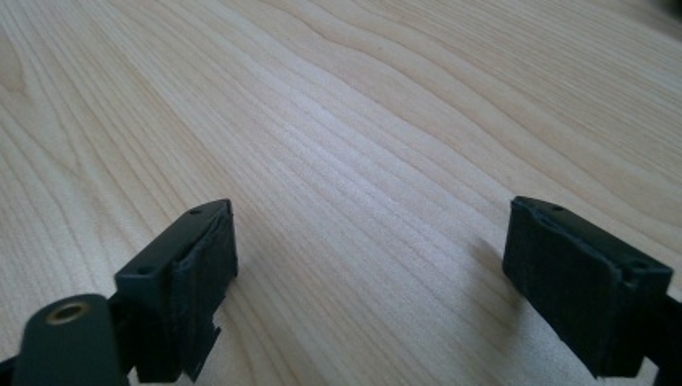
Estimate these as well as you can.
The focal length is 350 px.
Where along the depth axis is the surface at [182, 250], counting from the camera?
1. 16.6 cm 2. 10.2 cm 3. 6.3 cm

3

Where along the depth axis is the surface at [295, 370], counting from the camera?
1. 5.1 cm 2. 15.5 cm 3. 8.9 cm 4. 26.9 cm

3

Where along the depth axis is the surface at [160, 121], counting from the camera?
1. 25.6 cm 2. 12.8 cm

2

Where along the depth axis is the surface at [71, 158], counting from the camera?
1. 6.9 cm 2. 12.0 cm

2

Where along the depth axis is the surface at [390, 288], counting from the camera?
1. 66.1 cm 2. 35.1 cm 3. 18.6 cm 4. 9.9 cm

4

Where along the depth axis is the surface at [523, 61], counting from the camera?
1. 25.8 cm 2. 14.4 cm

2

